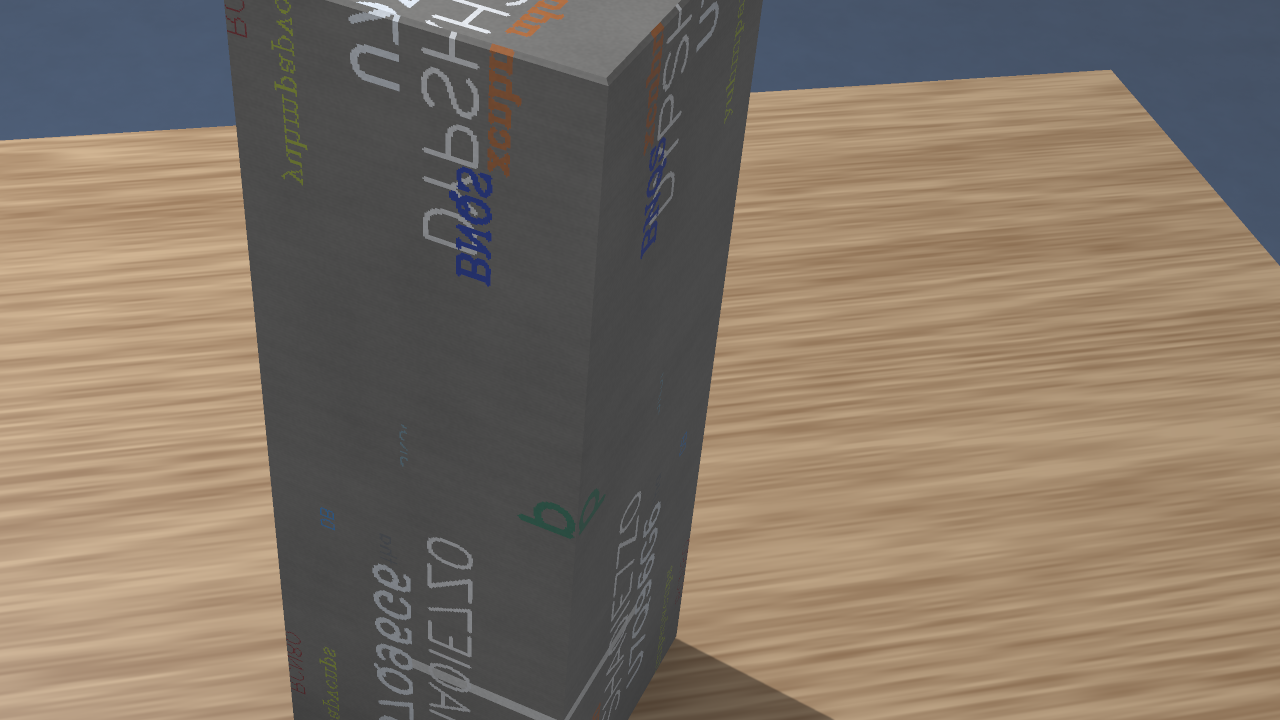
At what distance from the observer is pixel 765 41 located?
2029 mm

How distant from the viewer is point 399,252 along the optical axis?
294 mm

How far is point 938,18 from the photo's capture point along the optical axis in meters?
2.107

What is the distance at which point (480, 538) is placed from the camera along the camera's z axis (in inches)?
13.03

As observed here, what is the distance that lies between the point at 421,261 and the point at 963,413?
0.869 feet

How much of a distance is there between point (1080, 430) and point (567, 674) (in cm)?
23.0

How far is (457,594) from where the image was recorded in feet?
1.131

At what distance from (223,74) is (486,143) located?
1.694m

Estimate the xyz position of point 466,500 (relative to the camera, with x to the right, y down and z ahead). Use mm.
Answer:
(-34, 28, 326)

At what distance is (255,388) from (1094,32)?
1.805 metres

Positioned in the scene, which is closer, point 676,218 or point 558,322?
point 558,322

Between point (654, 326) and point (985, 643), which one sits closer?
point (654, 326)

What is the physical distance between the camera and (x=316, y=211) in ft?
0.973

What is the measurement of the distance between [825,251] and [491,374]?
0.291m

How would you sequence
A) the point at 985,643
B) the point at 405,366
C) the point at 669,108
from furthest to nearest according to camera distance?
the point at 985,643
the point at 405,366
the point at 669,108

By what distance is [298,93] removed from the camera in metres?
0.282

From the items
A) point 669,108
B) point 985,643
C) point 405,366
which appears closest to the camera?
point 669,108

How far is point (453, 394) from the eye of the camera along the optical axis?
30.9cm

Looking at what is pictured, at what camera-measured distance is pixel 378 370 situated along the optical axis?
314 millimetres

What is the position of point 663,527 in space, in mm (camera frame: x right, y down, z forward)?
(5, 39, 383)

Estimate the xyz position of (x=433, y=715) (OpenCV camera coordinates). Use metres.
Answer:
(-0.047, 0.080, 0.375)

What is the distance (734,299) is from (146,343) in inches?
7.42
